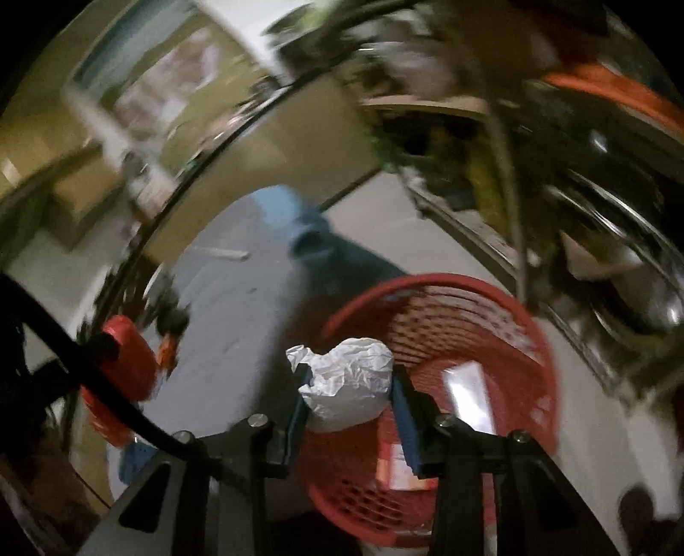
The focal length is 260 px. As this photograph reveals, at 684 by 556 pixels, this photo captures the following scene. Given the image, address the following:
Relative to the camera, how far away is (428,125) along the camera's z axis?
28.02 inches

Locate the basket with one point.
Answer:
(402, 465)

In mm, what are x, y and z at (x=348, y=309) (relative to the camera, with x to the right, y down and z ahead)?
(3, 8, 271)

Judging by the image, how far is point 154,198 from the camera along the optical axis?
153.0 centimetres

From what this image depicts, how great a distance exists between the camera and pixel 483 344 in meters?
0.25

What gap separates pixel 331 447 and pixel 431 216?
3.522 feet

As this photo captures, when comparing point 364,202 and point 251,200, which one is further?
point 364,202

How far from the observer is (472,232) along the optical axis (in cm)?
67.3

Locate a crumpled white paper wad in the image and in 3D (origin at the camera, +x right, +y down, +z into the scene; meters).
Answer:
(347, 382), at (0.001, 0.033, 0.102)

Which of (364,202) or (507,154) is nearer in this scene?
(507,154)

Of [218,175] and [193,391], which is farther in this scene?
[218,175]

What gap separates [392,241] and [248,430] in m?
1.14

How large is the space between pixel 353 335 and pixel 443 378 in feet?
0.42

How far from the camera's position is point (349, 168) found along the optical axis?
57.20 inches

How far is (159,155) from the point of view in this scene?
1453 mm

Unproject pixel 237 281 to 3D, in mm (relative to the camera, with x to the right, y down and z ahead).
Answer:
(-154, -28, 349)

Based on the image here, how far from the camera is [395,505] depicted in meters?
0.19

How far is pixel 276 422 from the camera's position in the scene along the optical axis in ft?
0.26

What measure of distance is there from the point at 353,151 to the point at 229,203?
0.80 metres
